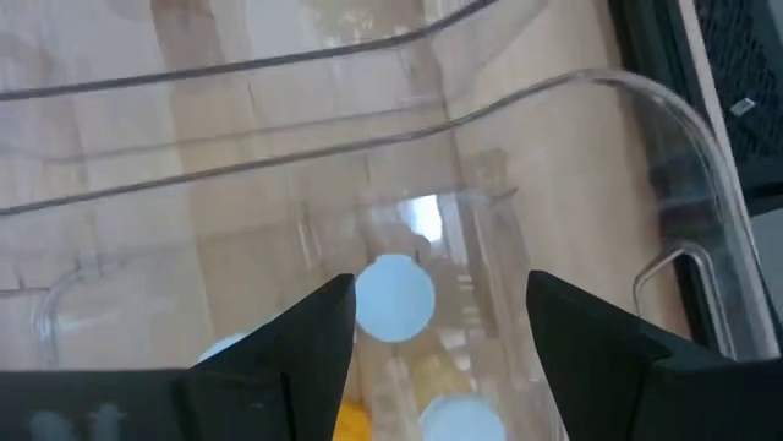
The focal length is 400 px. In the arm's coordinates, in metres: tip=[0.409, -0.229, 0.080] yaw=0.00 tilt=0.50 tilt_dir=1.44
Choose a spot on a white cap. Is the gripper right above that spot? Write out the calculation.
White cap: pixel (395, 288)
Going straight down, the gripper lands at: (422, 287)
Error right in the image ≈ -0.009 m
Error up in the image ≈ -0.001 m
Image right, in the arm's axes = (cos(yaw), sin(yaw)) = (cos(0.00), sin(0.00)) = (1.000, 0.000)
Image up, in the arm's axes = (-sin(yaw), cos(yaw)) = (0.000, 1.000)
Move = error right × image right + error up × image up = -0.009 × (1.000, 0.000) + (-0.001) × (0.000, 1.000) = (-0.009, -0.001) m
New position = tip + move = (0.409, -0.229) + (-0.009, -0.001) = (0.400, -0.230) m
Length of the move = √((-0.009)² + (-0.001)²) = 0.009 m
Lined up (within 0.02 m)? 0.009 < 0.02, so yes
